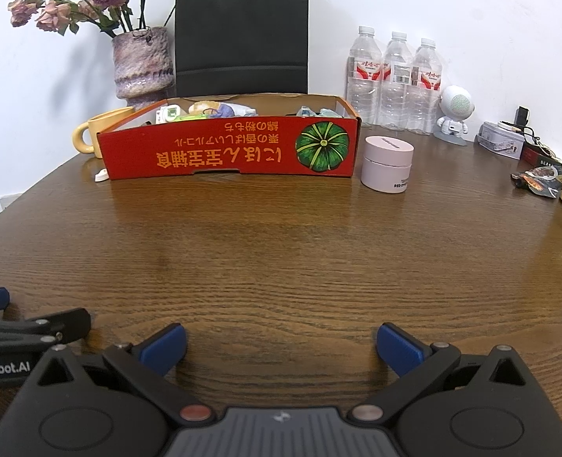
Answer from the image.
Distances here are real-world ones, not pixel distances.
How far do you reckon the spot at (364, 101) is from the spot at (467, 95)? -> About 232 millimetres.
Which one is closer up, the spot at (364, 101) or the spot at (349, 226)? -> I'd say the spot at (349, 226).
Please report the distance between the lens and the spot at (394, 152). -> The spot at (394, 152) sits about 275 millimetres away.
